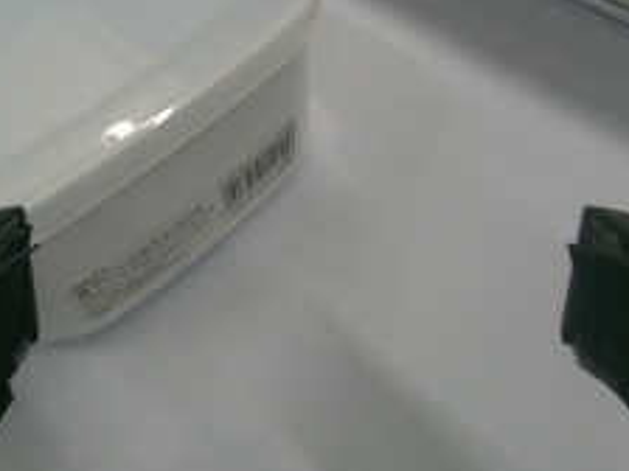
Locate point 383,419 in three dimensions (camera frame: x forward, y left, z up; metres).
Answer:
(0.148, -0.016, -0.043)

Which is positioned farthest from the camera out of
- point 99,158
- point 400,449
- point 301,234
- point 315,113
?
point 315,113

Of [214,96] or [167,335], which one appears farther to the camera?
[167,335]

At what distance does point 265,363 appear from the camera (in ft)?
0.506

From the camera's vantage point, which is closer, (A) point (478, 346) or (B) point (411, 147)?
(A) point (478, 346)

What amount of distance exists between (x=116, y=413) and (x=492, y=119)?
0.137 meters

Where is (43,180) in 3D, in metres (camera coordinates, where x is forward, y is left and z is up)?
(0.111, 0.051, 0.010)

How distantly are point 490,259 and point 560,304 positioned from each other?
0.020 metres

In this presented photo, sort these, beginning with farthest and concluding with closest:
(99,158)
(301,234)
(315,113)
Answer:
(315,113) → (301,234) → (99,158)

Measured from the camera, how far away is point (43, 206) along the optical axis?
0.110 metres

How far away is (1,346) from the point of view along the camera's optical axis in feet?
0.244

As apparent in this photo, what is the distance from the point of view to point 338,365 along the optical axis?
0.154 m

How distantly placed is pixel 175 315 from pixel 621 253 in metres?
0.110

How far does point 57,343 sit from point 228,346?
46 mm

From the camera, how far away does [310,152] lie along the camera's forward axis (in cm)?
18.7

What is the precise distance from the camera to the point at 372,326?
159 millimetres

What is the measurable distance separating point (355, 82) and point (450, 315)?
0.084 m

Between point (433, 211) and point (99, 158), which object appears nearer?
point (99, 158)

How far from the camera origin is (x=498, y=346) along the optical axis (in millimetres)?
156

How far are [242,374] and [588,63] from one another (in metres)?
0.147

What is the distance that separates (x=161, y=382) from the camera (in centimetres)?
15.2

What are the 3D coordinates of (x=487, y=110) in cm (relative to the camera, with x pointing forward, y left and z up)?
(19.3, -5.3, 3.9)

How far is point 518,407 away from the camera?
0.149 metres
